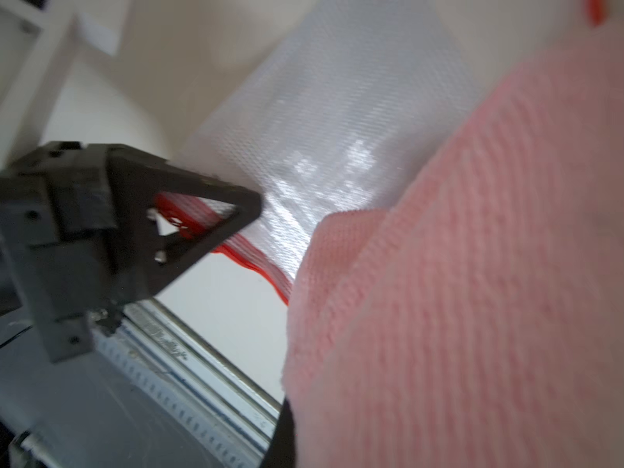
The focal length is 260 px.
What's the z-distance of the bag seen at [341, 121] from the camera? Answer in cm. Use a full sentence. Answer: Along the camera's viewing axis, the bag seen at [341, 121] is 14.9cm out.
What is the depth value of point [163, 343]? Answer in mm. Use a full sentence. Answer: Point [163, 343] sits 282mm from the camera.
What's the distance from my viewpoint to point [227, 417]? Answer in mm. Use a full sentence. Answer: From the viewpoint of this photo, point [227, 417] is 283mm away.
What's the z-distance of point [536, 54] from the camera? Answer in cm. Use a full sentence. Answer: Measured from the camera, point [536, 54] is 11.8cm away.
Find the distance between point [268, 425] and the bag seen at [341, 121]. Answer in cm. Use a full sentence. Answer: From point [268, 425] to the bag seen at [341, 121] it is 27.6cm.
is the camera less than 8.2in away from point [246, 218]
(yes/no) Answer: Yes.
